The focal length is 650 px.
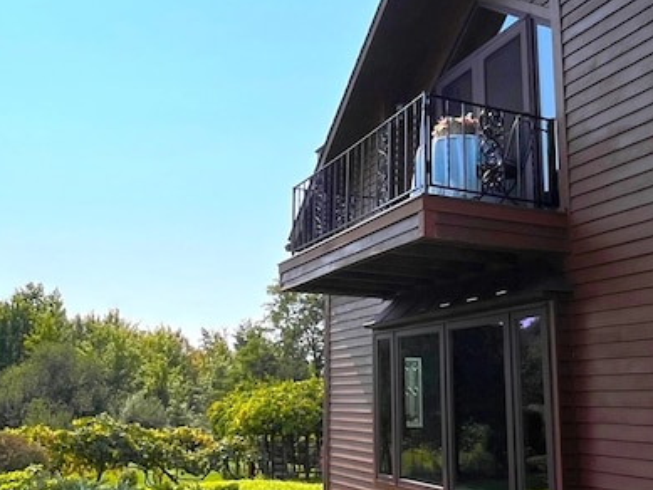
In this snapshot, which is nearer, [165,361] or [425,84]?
[425,84]

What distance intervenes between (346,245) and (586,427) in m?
2.44

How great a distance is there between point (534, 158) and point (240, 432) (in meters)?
13.0

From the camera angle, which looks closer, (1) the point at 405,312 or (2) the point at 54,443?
(1) the point at 405,312

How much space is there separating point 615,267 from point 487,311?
3.90 feet

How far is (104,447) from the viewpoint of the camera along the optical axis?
42.1 ft

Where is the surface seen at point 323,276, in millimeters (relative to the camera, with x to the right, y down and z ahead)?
(-37, 312, 6401)

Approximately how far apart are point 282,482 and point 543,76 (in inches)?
453

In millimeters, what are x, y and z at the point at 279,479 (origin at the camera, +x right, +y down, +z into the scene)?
(-1217, 6057, 16459)

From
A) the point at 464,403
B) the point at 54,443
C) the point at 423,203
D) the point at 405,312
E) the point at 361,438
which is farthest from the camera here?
the point at 54,443

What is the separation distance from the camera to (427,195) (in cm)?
481

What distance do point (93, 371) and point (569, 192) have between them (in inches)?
811

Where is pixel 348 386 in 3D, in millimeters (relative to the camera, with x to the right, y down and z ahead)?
(292, 1934, 8769)

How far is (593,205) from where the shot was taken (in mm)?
5120

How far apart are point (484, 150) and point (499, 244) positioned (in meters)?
1.04

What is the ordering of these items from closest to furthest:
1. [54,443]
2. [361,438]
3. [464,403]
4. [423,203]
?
1. [423,203]
2. [464,403]
3. [361,438]
4. [54,443]

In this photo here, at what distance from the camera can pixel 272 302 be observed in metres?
30.0

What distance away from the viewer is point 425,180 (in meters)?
5.12

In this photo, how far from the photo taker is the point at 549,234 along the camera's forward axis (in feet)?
17.2

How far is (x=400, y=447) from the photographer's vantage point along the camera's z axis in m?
6.91

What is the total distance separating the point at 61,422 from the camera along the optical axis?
1866cm

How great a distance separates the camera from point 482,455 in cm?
562
